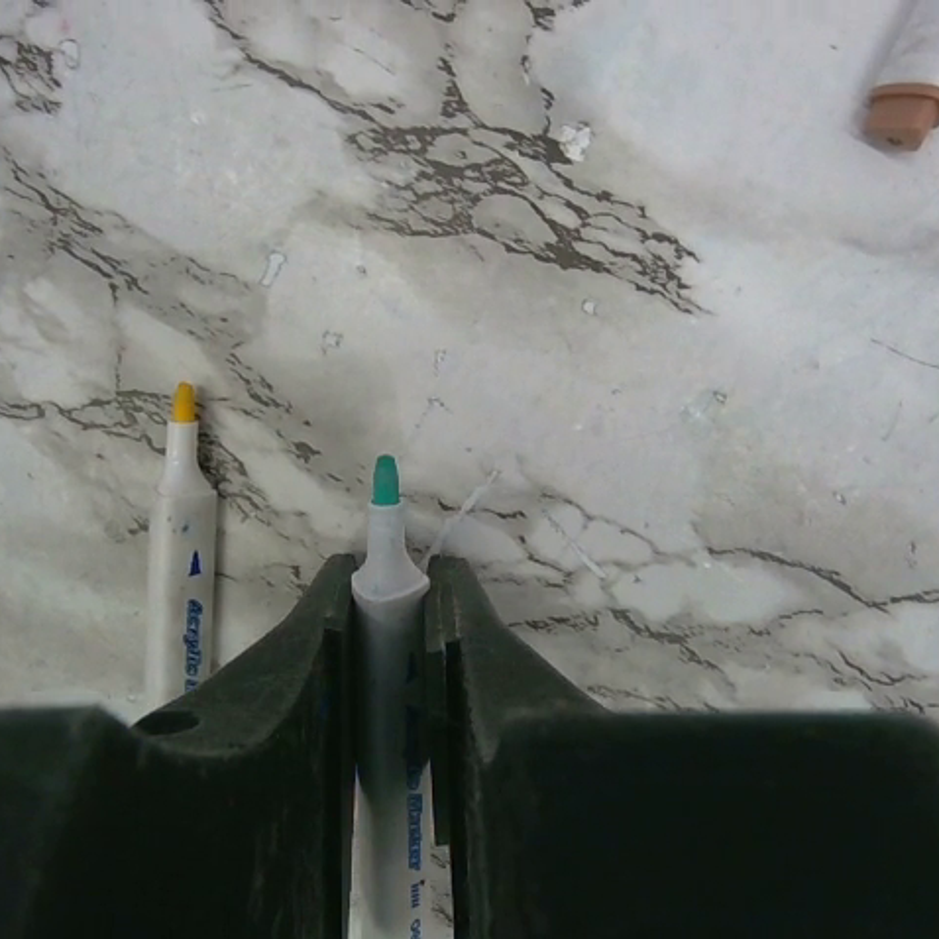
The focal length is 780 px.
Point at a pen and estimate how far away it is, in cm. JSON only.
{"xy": [183, 515], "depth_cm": 14.4}
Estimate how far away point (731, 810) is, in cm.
3.2
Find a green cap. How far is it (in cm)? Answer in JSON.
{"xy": [384, 470], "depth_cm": 14.2}
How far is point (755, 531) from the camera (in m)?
0.149
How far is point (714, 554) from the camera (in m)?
0.150
